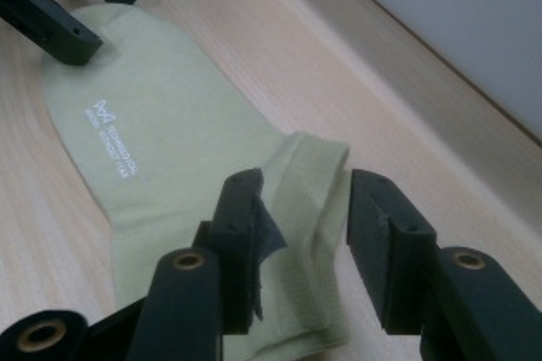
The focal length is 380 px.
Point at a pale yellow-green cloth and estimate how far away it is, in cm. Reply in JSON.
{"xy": [163, 130], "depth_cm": 16.8}
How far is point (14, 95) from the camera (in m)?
0.186
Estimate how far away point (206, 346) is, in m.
0.047
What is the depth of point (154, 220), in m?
0.142
